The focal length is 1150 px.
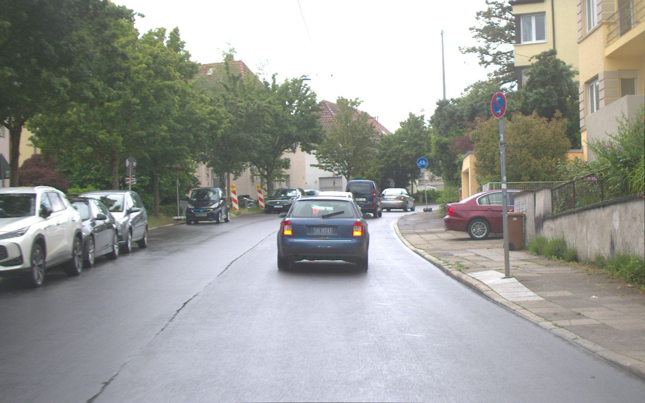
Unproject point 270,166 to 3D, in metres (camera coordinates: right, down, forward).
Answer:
(-3.13, -1.93, 72.03)

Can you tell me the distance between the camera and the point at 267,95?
71.6m

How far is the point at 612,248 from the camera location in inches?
783

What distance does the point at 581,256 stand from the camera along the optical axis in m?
21.7

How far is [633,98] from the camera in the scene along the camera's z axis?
3600 centimetres

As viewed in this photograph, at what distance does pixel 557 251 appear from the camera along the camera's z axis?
23.2 meters

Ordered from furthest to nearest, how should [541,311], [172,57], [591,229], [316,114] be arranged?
1. [316,114]
2. [172,57]
3. [591,229]
4. [541,311]

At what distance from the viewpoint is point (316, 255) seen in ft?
68.0

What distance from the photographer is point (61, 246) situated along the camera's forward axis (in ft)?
64.2

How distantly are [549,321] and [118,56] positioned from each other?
1883cm

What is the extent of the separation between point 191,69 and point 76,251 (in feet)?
93.4

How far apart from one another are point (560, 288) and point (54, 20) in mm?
11262

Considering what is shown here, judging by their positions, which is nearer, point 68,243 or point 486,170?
point 68,243

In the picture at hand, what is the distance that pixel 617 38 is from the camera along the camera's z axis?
35.8 meters

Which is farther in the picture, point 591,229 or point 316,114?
point 316,114

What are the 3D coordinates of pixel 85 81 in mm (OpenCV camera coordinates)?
(-5849, -2868, 28644)

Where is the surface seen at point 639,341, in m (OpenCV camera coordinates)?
(3.22, 1.44, 11.62)

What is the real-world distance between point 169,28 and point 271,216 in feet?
65.8

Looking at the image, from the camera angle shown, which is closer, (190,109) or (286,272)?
(286,272)

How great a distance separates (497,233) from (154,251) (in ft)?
32.9

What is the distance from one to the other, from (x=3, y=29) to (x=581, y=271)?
11.8m

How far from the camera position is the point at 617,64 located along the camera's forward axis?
3584cm

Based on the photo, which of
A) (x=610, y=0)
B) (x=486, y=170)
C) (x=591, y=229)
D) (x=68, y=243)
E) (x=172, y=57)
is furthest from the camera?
(x=172, y=57)
